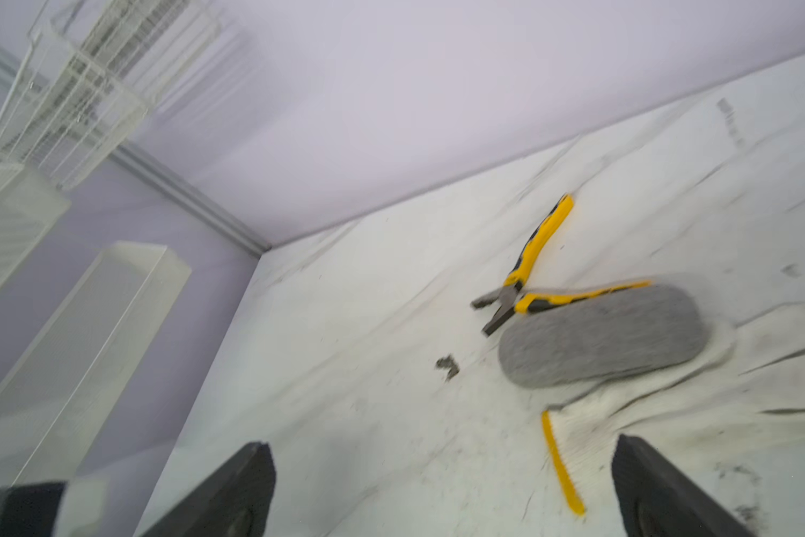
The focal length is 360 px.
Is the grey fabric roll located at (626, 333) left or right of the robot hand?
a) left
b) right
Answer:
b) right
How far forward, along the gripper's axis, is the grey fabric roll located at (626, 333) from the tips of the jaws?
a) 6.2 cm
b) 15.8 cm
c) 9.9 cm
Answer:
b) 15.8 cm
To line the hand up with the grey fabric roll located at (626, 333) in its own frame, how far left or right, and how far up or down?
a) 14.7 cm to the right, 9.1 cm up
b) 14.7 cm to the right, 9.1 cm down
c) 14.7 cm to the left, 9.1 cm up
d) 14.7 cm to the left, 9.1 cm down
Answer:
b) 14.7 cm to the right, 9.1 cm down
